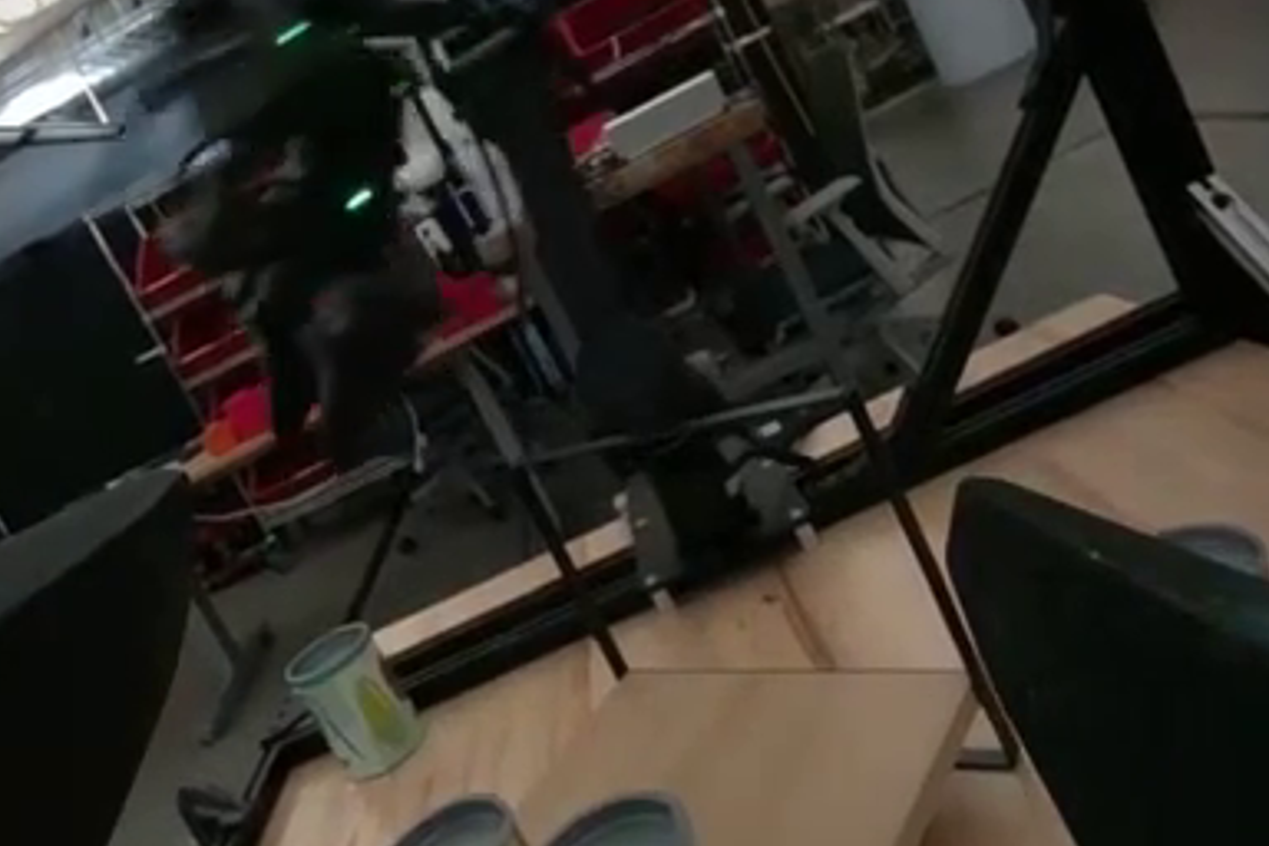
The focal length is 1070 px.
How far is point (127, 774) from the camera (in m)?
0.090
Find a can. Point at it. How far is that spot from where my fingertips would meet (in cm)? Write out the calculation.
Where the fingertips would meet: at (602, 535), depth ≈ 11.0 cm
Can: at (338, 679), depth ≈ 72.9 cm
Ahead = object depth - fingertip depth = 72.9 - 11.0 = 61.9 cm
Right of the fingertips ≈ -12.2 cm
Down from the fingertips ≈ 20.7 cm
Distance = √(ahead² + right² + down²) = √(61.9² + (-12.2)² + 20.7²) = 66.4 cm
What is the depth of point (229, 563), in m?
4.311
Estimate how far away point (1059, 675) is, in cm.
9.3
